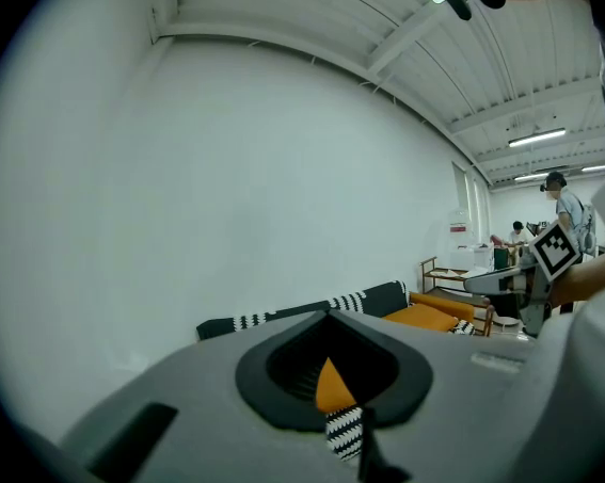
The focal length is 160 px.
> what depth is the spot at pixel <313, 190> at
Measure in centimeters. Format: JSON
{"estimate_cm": 104.3}
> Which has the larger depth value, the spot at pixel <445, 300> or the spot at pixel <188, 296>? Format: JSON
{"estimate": "spot at pixel <445, 300>"}
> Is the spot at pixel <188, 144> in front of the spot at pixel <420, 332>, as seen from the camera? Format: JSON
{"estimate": false}
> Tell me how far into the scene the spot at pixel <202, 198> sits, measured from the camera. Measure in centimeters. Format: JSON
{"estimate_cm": 81.8}
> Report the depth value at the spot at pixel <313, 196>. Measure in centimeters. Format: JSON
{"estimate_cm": 104.3}
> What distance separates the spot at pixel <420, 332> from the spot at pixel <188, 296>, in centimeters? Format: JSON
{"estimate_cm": 103.6}
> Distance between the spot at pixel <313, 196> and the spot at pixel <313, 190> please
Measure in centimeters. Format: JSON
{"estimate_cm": 4.5}
